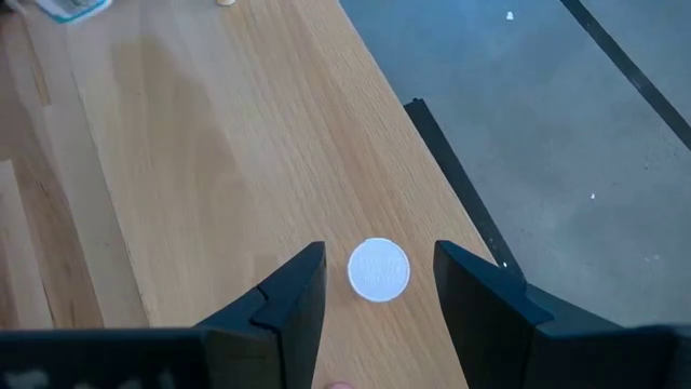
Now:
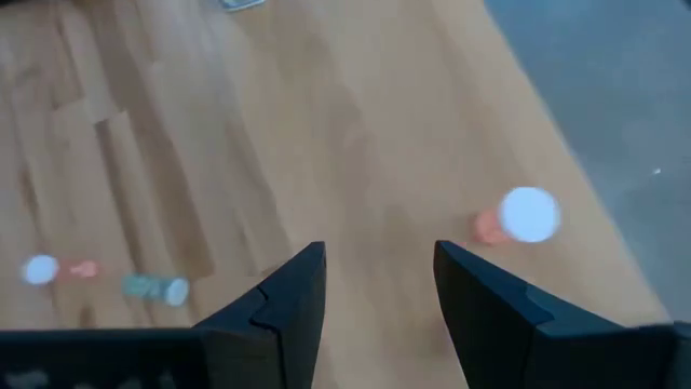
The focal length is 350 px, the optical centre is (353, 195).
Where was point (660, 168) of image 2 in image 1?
[595, 192]
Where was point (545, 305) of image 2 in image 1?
on the gripper
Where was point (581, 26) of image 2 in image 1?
[513, 64]
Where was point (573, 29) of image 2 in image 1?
[507, 67]
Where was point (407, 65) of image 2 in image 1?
[285, 106]
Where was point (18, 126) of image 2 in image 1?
out of view
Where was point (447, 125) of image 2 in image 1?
[326, 168]
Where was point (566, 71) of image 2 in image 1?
[503, 106]
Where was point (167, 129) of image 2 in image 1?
[59, 177]
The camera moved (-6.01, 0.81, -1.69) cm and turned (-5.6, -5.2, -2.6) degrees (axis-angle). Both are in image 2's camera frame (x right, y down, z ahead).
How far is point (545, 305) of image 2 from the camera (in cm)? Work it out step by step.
In image 1: it moves with the camera, so can't triangulate
Estimated depth: about 6.6 cm
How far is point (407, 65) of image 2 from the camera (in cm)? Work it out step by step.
In image 1: (285, 106)
Lens distortion: small
Corrected for the turn = (285, 106) rotated by (5.6, 5.2, 2.6) degrees = (321, 68)
Disparity in x = 321 - 407 = -86 px
Pixels from centre = 321 - 353 = -32 px
Depth = (focal length * move right - pixels from centre * move ahead) / disparity = (350 * (-6.01) - (-32) * (-1.69)) / (-86) = (-2103.5 - 54.08) / (-86) = -2157.58 / (-86) = 25.1 cm
